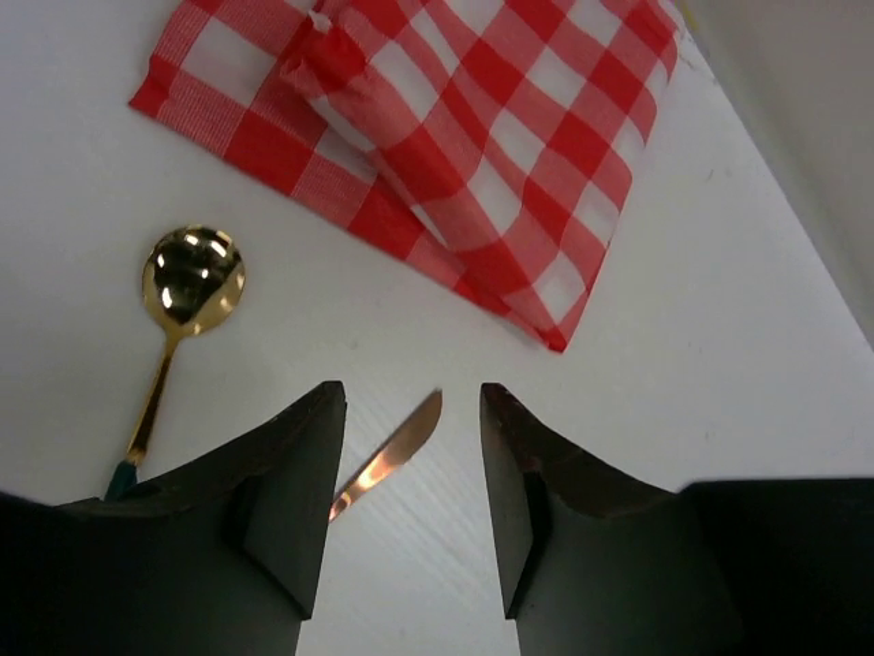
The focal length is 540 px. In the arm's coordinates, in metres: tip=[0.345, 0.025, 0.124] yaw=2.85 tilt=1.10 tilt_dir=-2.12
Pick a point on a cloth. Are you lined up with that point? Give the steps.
Cloth: pixel (466, 133)
Spot straight below the gripper: (319, 403)
Gap right in the image ≈ 0.052 m
Gap up in the image ≈ 0.122 m
Image right, in the arm's axes = (cos(yaw), sin(yaw)) = (cos(2.85), sin(2.85)) = (-0.958, 0.287)
Image up, in the arm's axes = (-sin(yaw), cos(yaw)) = (-0.287, -0.958)
Move = gap right × image right + gap up × image up = 0.052 × (-0.958, 0.287) + 0.122 × (-0.287, -0.958) = (-0.085, -0.102) m
Goal = tip + move = (0.345, 0.025) + (-0.085, -0.102) = (0.260, -0.077) m
Distance to move = √((-0.085)² + (-0.102)²) = 0.133 m
Lined up (within 0.02 m)? 0.133 ≥ 0.02, so no
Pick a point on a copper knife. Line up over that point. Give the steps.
Copper knife: pixel (407, 438)
Spot straight below the gripper: (319, 403)
Gap right in the image ≈ 0.045 m
Gap up in the image ≈ -0.018 m
Image right, in the arm's axes = (cos(yaw), sin(yaw)) = (cos(2.85), sin(2.85)) = (-0.958, 0.287)
Image up, in the arm's axes = (-sin(yaw), cos(yaw)) = (-0.287, -0.958)
Move = gap right × image right + gap up × image up = 0.045 × (-0.958, 0.287) + (-0.018) × (-0.287, -0.958) = (-0.038, 0.030) m
Goal = tip + move = (0.345, 0.025) + (-0.038, 0.030) = (0.307, 0.055) m
Distance to move = √((-0.038)² + 0.030²) = 0.048 m
Lined up before moving (within 0.02 m)? 0.048 ≥ 0.02, so no
